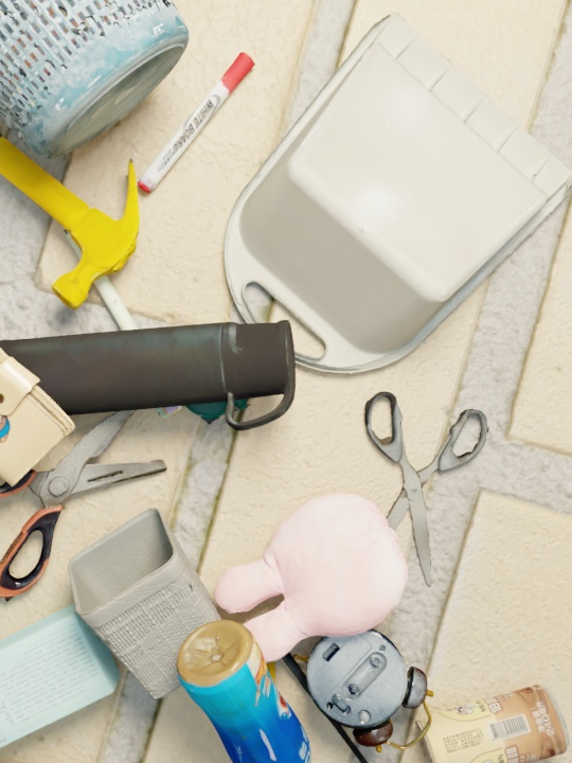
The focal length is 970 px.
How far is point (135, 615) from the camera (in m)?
0.749
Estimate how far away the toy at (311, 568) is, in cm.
81.0
